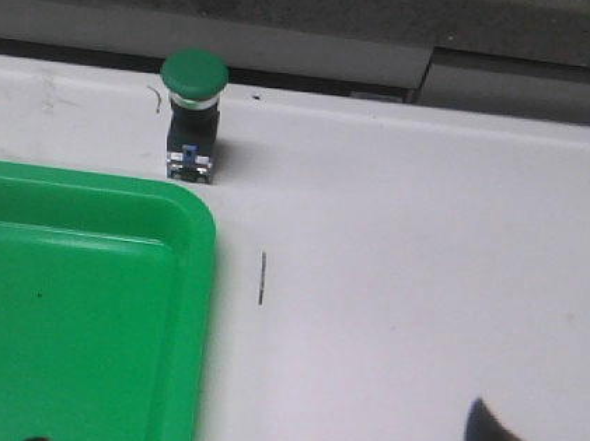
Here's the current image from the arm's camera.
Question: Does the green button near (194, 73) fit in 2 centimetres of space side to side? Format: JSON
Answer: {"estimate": false}

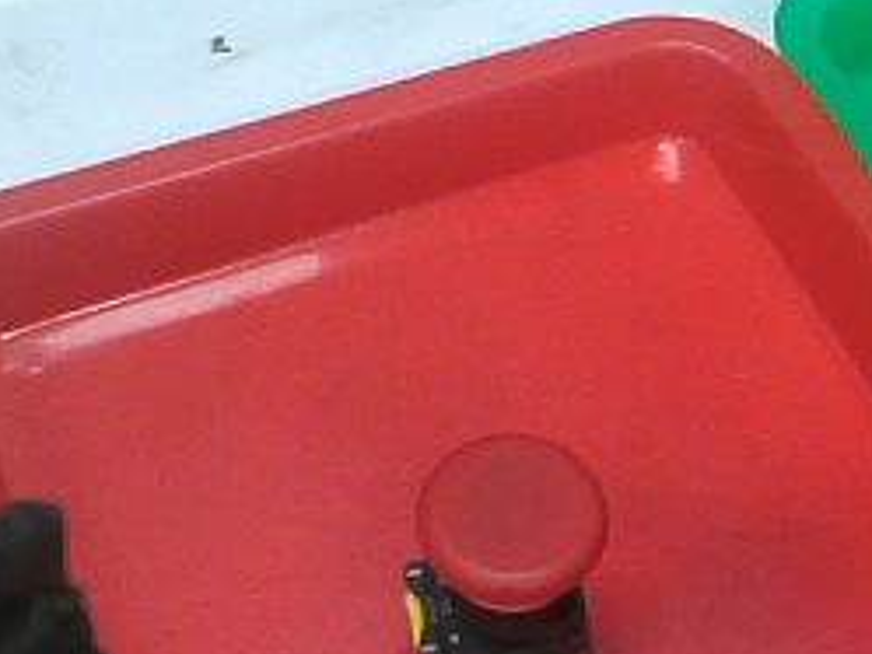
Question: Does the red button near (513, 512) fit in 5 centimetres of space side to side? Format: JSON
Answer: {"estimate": true}

